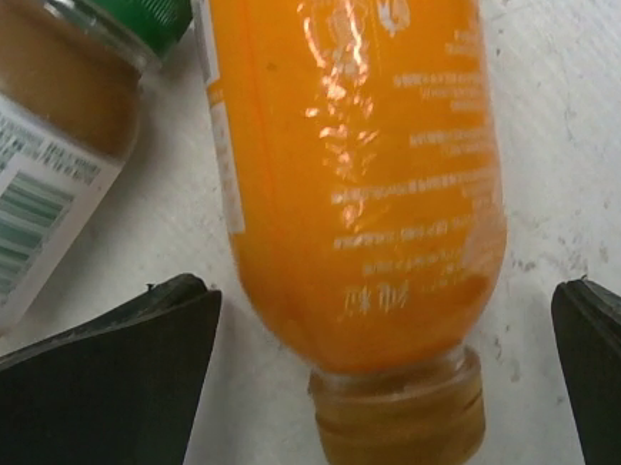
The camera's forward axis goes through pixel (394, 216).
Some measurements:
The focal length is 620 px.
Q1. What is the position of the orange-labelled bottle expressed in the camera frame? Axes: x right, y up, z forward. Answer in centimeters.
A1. (-0.7, 1.2, 11.3)

